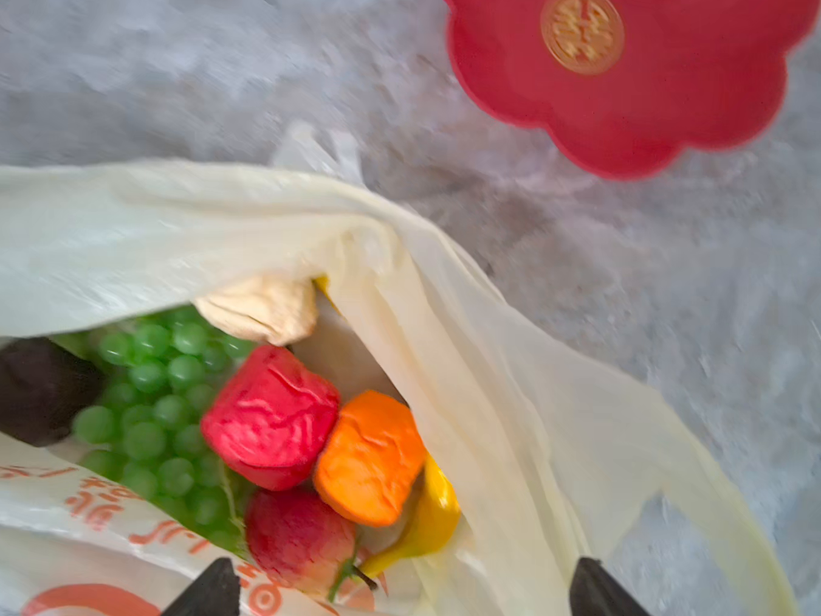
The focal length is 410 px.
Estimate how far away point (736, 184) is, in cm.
30.5
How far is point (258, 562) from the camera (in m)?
0.227
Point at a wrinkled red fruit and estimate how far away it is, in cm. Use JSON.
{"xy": [302, 539], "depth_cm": 22.1}
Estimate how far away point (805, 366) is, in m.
0.298
